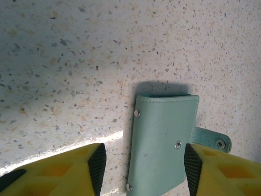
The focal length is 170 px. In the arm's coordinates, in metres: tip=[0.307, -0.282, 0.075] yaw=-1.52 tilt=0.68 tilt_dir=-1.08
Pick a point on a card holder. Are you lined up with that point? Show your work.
Card holder: at (163, 142)
Where the gripper would land, going straight down: (100, 117)
Gap right in the picture ~ 0.053 m
Gap up in the picture ~ -0.032 m
Picture right, in the arm's axes = (cos(yaw), sin(yaw)) = (cos(-1.52), sin(-1.52)) = (0.051, -0.999)
Picture up, in the arm's axes = (-sin(yaw), cos(yaw)) = (0.999, 0.051)
Move = gap right * picture right + gap up * picture up = 0.053 * (0.051, -0.999) + (-0.032) * (0.999, 0.051) = (-0.029, -0.055) m
New position = tip + move = (0.307, -0.282) + (-0.029, -0.055) = (0.278, -0.337) m
Distance to move = sqrt((-0.029)**2 + (-0.055)**2) = 0.062 m
Lined up (within 0.02 m)? 0.062 >= 0.02, so no
